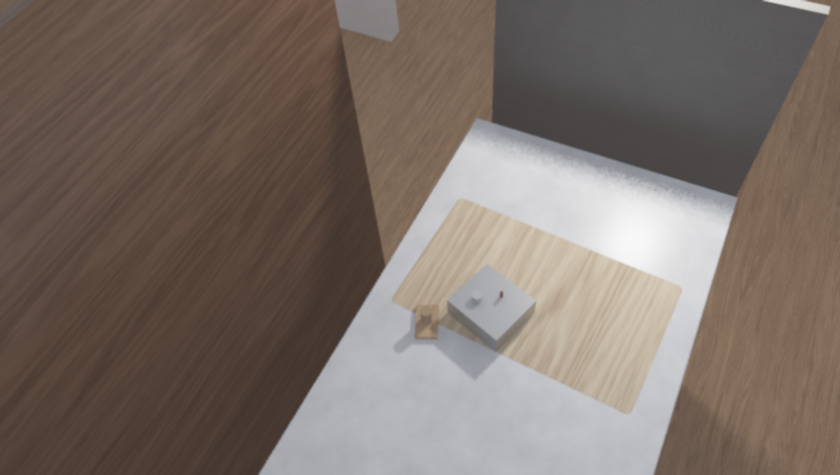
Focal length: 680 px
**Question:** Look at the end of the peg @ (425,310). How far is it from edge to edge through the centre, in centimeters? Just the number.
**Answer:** 2

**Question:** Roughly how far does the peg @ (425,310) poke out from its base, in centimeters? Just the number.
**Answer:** 3

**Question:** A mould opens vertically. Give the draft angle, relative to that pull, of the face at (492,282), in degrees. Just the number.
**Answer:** 90

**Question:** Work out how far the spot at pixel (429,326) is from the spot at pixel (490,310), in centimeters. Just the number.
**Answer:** 10

